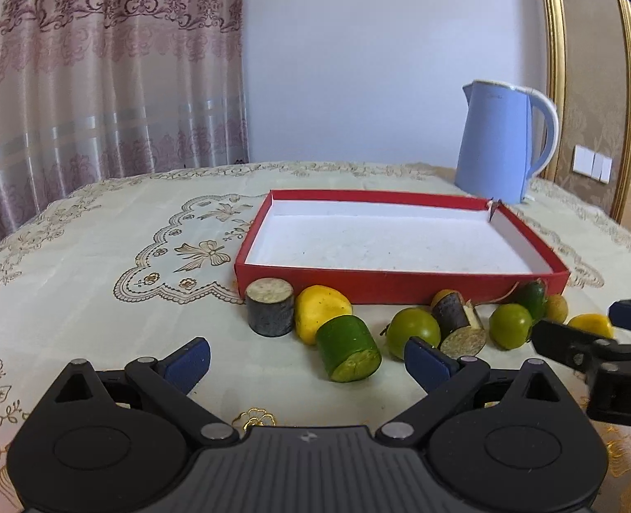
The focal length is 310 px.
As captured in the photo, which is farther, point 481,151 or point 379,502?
point 481,151

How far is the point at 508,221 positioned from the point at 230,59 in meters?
1.307

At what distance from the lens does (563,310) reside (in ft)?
0.646

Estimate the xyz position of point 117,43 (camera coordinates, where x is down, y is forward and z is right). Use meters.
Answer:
(-0.707, 0.664, -0.638)

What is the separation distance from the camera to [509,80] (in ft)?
2.670

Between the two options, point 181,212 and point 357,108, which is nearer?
point 181,212

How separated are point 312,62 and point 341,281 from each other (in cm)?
120.3

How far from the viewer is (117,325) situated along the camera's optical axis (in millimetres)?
208

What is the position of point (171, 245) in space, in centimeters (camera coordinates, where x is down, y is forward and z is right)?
(-1.4, 33.0, -16.6)

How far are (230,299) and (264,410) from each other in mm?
111

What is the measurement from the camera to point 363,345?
6.50 inches

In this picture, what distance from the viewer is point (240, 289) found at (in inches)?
9.38

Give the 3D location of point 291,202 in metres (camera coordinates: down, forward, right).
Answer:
(-0.069, 0.390, -0.031)

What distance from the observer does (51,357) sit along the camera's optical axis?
166 mm

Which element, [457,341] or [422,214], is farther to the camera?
[422,214]

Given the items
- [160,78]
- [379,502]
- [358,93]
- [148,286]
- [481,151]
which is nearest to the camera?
[379,502]

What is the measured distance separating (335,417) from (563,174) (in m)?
1.114

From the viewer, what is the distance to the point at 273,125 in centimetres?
128.4

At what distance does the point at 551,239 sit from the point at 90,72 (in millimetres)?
1150

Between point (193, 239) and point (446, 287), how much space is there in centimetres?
27.5

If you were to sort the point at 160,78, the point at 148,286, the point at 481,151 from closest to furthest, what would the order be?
the point at 148,286 → the point at 481,151 → the point at 160,78

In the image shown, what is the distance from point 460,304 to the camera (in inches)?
7.55

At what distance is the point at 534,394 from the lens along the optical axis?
0.072 m
